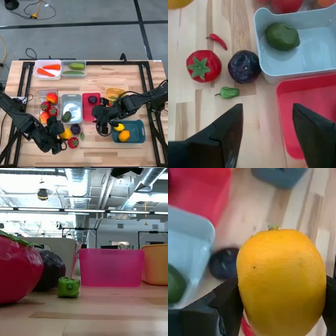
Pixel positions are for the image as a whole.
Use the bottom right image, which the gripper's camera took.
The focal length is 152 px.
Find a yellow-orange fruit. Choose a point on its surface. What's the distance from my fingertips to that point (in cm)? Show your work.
Where the fingertips would meet: at (280, 280), depth ≈ 11.0 cm
Yellow-orange fruit: at (280, 282), depth ≈ 7.4 cm
Forward = object depth - fingertip depth = 7.4 - 11.0 = -3.6 cm
Right of the fingertips ≈ -0.3 cm
Down from the fingertips ≈ -0.5 cm
Distance = sqrt(forward^2 + right^2 + down^2) = sqrt((-3.6)^2 + (-0.3)^2 + (-0.5)^2) = 3.6 cm
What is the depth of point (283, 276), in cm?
7.4
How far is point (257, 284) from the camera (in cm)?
7.5
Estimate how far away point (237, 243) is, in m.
0.312
